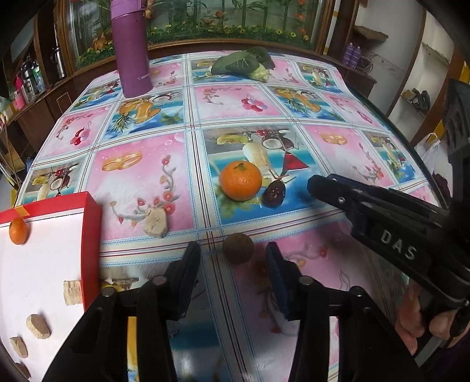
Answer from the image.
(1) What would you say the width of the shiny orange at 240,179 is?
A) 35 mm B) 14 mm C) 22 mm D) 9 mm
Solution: A
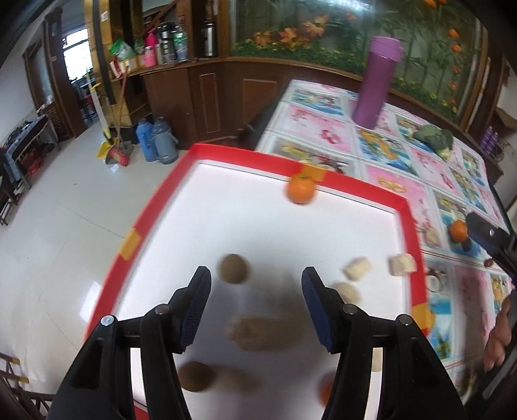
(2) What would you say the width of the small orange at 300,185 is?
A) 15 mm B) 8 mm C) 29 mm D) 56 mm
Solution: C
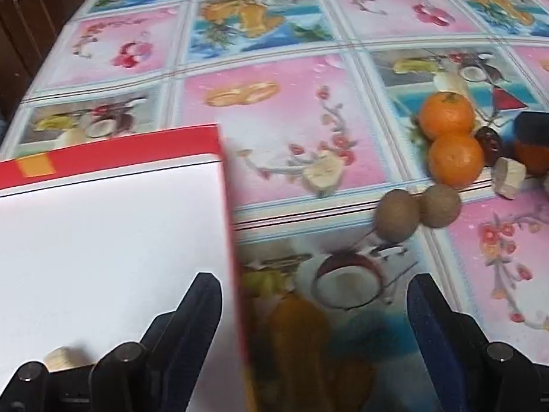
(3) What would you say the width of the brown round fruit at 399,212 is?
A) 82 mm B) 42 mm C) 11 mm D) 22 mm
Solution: D
